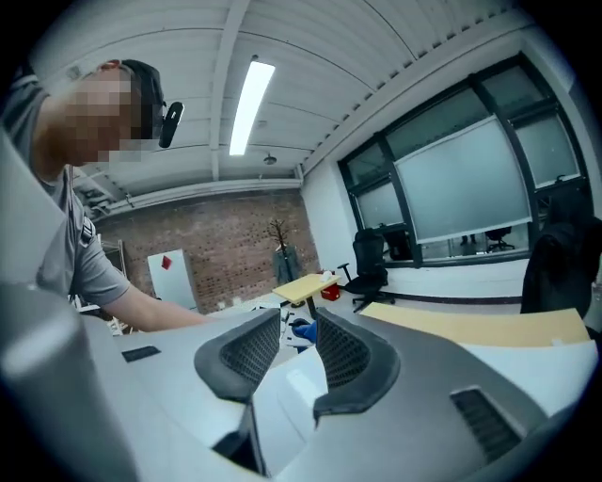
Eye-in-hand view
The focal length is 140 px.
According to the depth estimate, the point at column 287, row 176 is 330 cm from the camera.
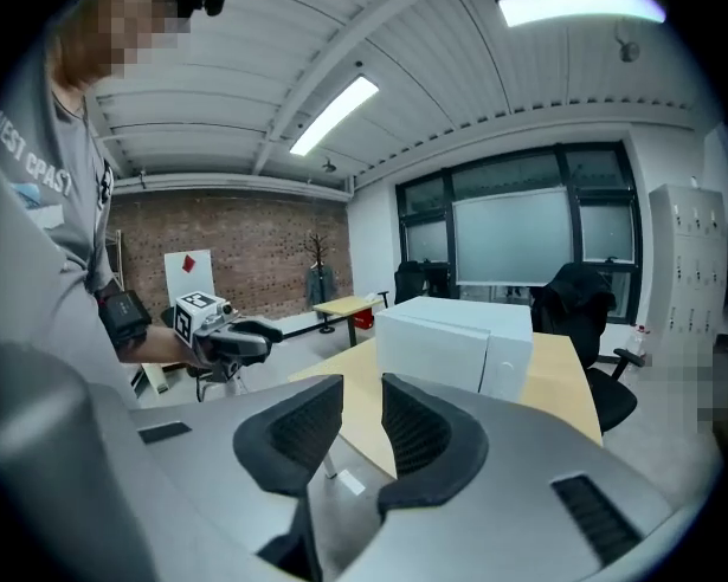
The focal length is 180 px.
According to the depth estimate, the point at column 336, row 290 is 359 cm from the camera.
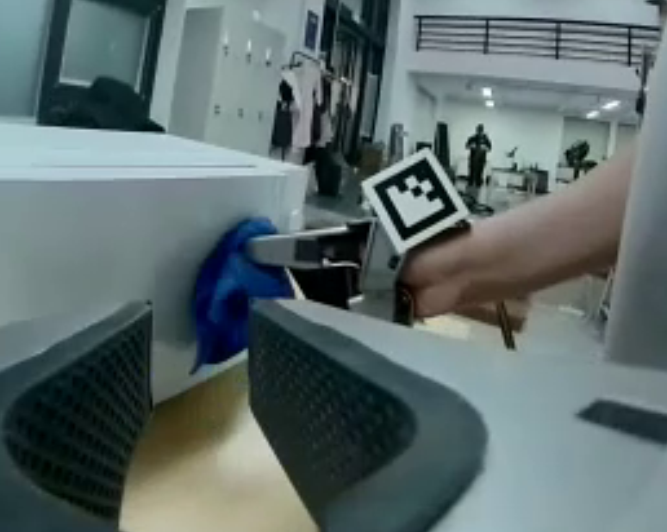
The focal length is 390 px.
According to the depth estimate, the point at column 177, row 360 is 39 cm from the camera.
